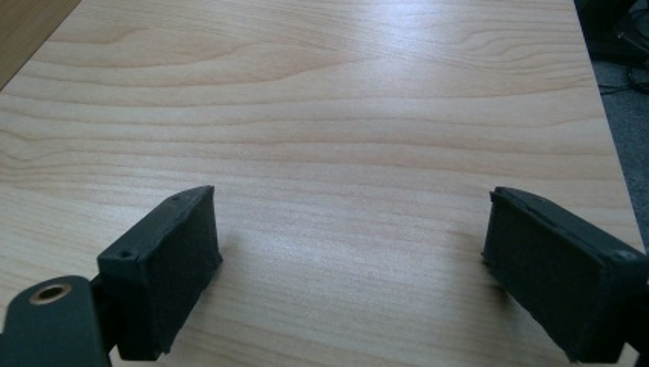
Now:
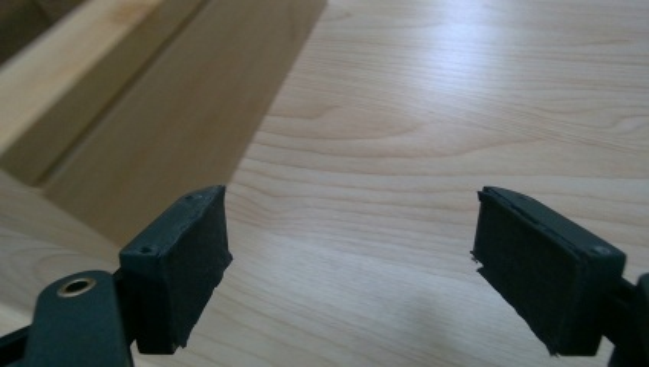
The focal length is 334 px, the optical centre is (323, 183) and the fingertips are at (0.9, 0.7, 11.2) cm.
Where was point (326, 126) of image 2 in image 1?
[123, 51]
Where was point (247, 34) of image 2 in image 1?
out of view
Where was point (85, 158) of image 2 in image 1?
out of view
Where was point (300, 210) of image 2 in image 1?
[60, 155]
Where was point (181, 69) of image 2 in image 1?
out of view
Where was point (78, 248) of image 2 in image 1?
out of view
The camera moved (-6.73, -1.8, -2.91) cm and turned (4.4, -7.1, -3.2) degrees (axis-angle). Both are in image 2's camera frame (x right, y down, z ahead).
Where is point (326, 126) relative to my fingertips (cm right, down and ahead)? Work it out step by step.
In image 1: (123, 51)
Lens distortion: small
Corrected for the turn = (123, 51) rotated by (-4.4, 7.1, 3.2) degrees = (186, 78)
Parallax in x = 186 - 326 = -140 px
Pixels from centre = 186 - 323 = -137 px
Depth = (focal length · move right - pixels from centre · move ahead) / parallax = (334 · (-6.73) - (-137) · (-2.91)) / (-140) = (-2247.82 - 398.67) / (-140) = -2646.49 / (-140) = 18.9 cm
Right of the camera = (x - centre x) · depth / focal length = (326 - 323) · 18.9 / 334 = 0.2 cm
Down from the camera = (y - centre y) · depth / focal length = (126 - 183) · 18.9 / 334 = -3.2 cm
From the fingertips = (right, down, depth) - fingertips = (0.2, -3.2, 18.9) - (0.9, 0.7, 11.2) = (-0.7, -3.9, 7.7) cm
Between the fingers? no
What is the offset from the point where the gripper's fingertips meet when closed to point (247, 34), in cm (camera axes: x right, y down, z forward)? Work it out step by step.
In image 1: out of view, so can't triangulate
Estimated depth ≈ 15.8 cm
Right of the camera = (x - centre x) · depth / focal length = (247 - 323) · 15.8 / 334 = -3.6 cm
Down from the camera = (y - centre y) · depth / focal length = (34 - 183) · 15.8 / 334 = -7.0 cm
From the fingertips = (right, down, depth) - fingertips = (-3.6, -7.0, 15.8) - (0.9, 0.7, 11.2) = (-4.5, -7.7, 4.6) cm
Between the fingers? no
